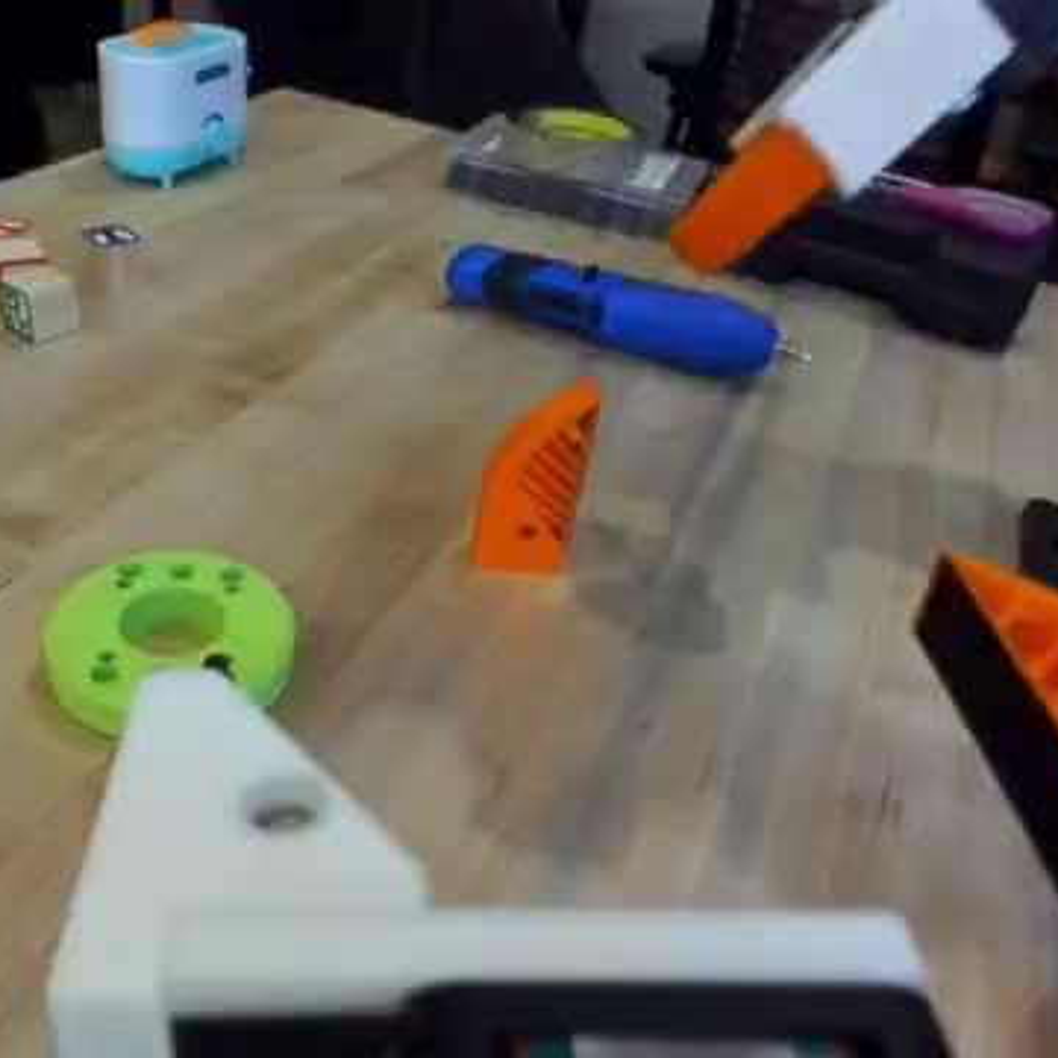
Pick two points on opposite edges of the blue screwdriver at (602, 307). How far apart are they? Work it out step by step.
Physical size ~ 23.5 cm
Endpoints: (447, 269), (803, 358)
Size in the image = sqrt((803 - 447)**2 + (358 - 269)**2) = 367 px
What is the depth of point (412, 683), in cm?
40.4
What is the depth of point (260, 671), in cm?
37.4
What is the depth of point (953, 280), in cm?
70.6
